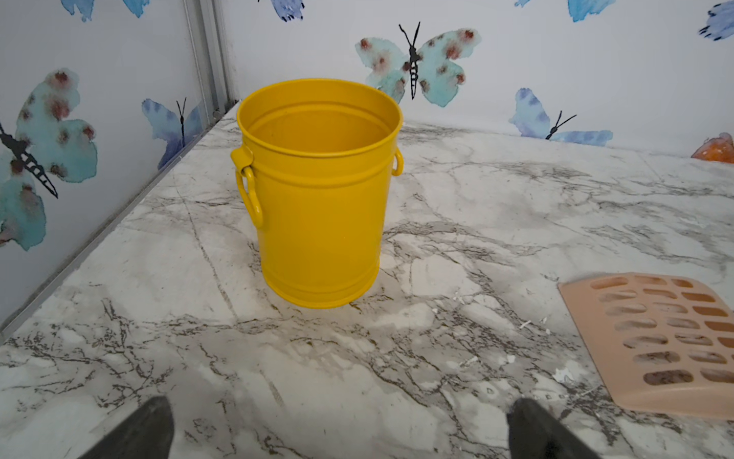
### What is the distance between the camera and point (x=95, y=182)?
approximately 0.322 m

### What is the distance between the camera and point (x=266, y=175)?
approximately 0.176 m

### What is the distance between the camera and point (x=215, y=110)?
approximately 0.484 m

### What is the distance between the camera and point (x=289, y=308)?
approximately 0.235 m

